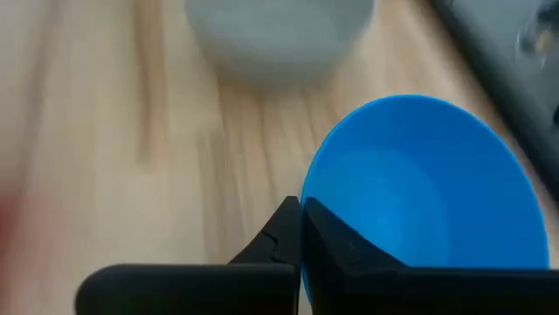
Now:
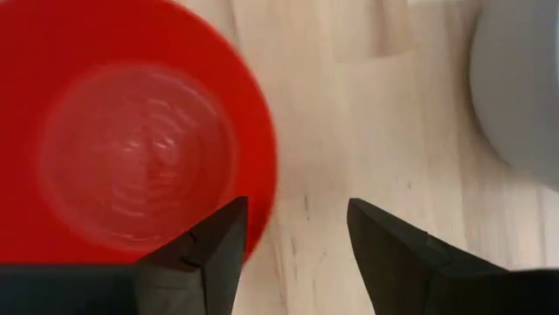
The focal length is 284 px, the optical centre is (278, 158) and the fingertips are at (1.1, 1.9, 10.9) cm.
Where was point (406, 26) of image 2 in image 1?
[166, 146]
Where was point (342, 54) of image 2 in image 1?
[110, 154]
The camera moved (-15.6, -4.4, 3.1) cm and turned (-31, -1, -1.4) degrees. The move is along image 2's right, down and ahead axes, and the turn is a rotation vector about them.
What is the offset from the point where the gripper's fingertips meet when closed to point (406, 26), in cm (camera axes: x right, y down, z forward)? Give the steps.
Match in image 1: (166, 146)
Lens distortion: small
Corrected for the turn = (166, 146) rotated by (31, 1, 1.4) degrees = (153, -32)
Parallax in x = 153 - 406 = -253 px
Pixels from centre = 153 - 278 = -125 px
Depth = (focal length · move right - pixels from centre · move ahead) / parallax = (284 · (-15.6) - (-125) · 3.1) / (-253) = (-4430.4 - (-387.5)) / (-253) = -4042.9 / (-253) = 16.0 cm
Right of the camera = (x - centre x) · depth / focal length = (406 - 278) · 16.0 / 284 = 7.2 cm
Down from the camera = (y - centre y) · depth / focal length = (26 - 158) · 16.0 / 284 = -7.4 cm
Offset = (right, down, depth) - fingertips = (7.2, -7.4, 16.0) - (1.1, 1.9, 10.9) = (6.1, -9.3, 5.1) cm
Between the fingers? no
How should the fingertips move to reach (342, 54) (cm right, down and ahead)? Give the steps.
Match in image 1: (110, 154)
Lens distortion: small
Corrected for the turn = (110, 154) rotated by (31, 1, 1.4) degrees = (90, -22)
Parallax in x = 90 - 342 = -252 px
Pixels from centre = 90 - 278 = -188 px
Depth = (focal length · move right - pixels from centre · move ahead) / parallax = (284 · (-15.6) - (-188) · 3.1) / (-252) = (-4430.4 - (-582.8)) / (-252) = -3847.6 / (-252) = 15.3 cm
Right of the camera = (x - centre x) · depth / focal length = (342 - 278) · 15.3 / 284 = 3.4 cm
Down from the camera = (y - centre y) · depth / focal length = (54 - 158) · 15.3 / 284 = -5.6 cm
Offset = (right, down, depth) - fingertips = (3.4, -5.6, 15.3) - (1.1, 1.9, 10.9) = (2.3, -7.5, 4.4) cm
Between the fingers? no
